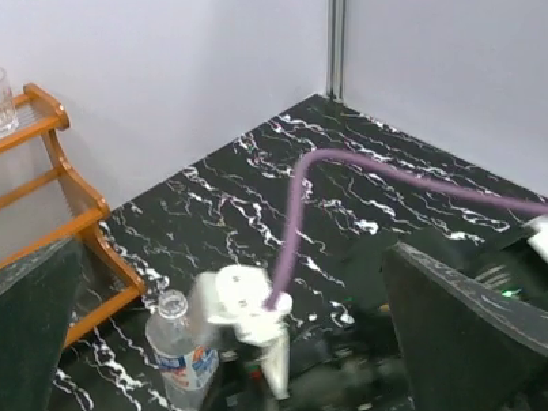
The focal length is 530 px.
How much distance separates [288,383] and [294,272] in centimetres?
49.2

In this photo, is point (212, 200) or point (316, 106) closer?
point (212, 200)

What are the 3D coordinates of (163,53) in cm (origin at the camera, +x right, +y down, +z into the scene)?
(-18.4, -25.3, 86.0)

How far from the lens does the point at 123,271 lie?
79.8 cm

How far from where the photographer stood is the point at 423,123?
110.6cm

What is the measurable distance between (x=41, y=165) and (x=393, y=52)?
0.71m

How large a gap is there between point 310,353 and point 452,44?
78.9cm

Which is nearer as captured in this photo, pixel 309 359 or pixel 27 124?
pixel 309 359

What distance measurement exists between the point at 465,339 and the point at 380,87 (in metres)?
1.09

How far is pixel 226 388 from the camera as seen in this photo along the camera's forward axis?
0.37 m

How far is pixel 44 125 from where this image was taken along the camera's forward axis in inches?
25.35

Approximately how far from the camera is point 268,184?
0.99m

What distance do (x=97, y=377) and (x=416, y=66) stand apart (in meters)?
0.80

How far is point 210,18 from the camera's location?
893mm

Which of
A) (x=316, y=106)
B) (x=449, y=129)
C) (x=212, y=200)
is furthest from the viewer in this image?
(x=316, y=106)

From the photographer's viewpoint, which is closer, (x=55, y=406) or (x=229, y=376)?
(x=229, y=376)

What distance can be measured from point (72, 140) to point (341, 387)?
0.63 m

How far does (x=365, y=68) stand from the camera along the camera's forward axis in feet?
3.76

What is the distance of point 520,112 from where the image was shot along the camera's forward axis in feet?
3.09

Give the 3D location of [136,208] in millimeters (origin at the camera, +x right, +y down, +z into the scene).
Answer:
(-249, 6, 950)

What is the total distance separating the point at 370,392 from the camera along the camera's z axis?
0.34 meters

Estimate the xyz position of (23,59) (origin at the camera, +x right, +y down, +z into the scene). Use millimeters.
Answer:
(-343, -200, 693)

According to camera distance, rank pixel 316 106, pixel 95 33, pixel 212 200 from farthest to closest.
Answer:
pixel 316 106 → pixel 212 200 → pixel 95 33
